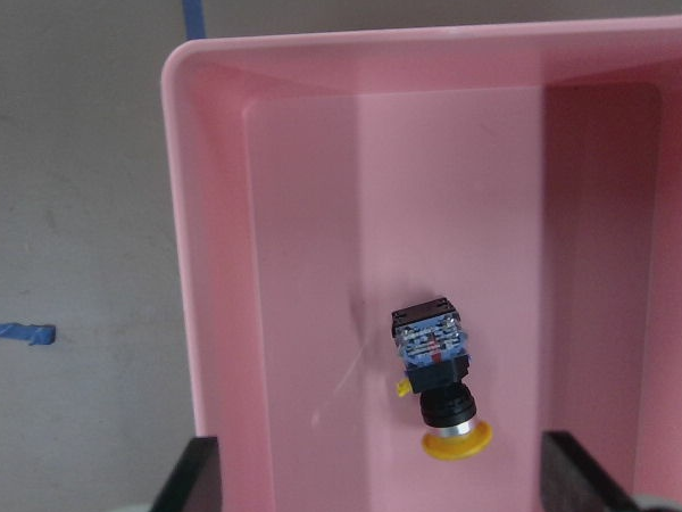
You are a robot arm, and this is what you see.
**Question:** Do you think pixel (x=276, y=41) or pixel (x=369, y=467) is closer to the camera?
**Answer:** pixel (x=276, y=41)

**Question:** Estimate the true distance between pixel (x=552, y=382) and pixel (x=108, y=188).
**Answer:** roughly 27.3 centimeters

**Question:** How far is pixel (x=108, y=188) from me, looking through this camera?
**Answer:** roughly 28.6 centimeters

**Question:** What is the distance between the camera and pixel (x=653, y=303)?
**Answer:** roughly 29.7 centimeters

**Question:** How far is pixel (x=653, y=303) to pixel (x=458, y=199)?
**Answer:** roughly 12.6 centimeters

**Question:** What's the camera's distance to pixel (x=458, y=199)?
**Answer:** roughly 28.6 centimeters

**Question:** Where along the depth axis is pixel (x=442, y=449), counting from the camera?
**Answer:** roughly 27.8 centimeters

